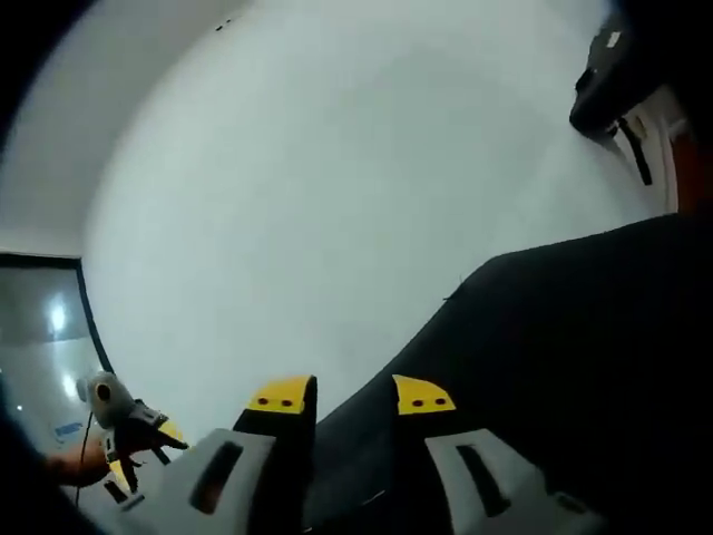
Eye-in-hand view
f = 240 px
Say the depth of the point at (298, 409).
3.0 in
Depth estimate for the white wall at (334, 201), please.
17.5 in
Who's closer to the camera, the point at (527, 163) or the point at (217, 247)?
the point at (527, 163)
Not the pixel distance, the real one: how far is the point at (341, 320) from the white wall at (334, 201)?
9.1 in
